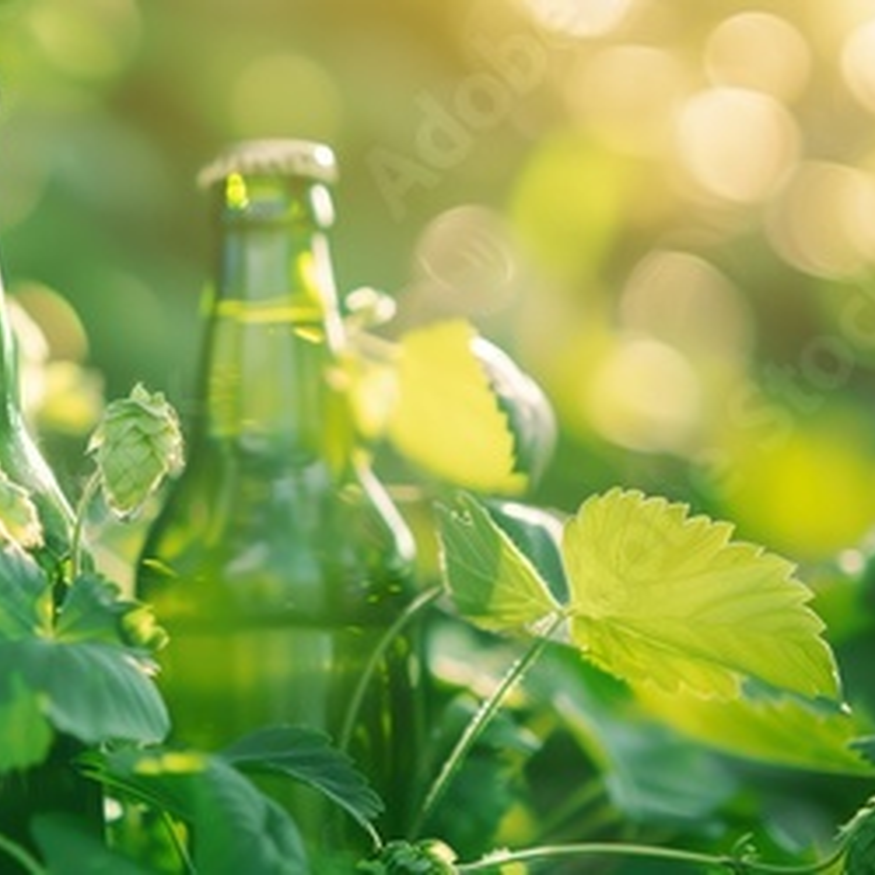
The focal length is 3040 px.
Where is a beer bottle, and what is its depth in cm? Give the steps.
Position in the image: (278, 505)
Opposite edges: (257, 141), (313, 848)
Size in the image = sqrt((313 - 257)**2 + (848 - 141)**2) = 709 px
Real size ~ 17.7 cm
Depth = focal length * real size / size in the image = 3040 * 17.7 / 709 = 75.9 cm
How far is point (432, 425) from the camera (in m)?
0.844
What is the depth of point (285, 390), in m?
0.770
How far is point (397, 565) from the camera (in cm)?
75.3
